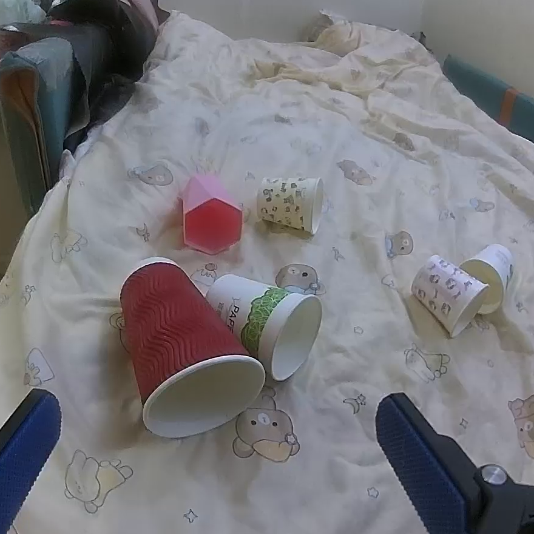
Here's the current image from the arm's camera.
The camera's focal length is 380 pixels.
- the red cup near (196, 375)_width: 0.070 m
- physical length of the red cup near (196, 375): 0.125 m
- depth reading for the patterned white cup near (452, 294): 0.323 m
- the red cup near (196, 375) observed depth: 0.218 m
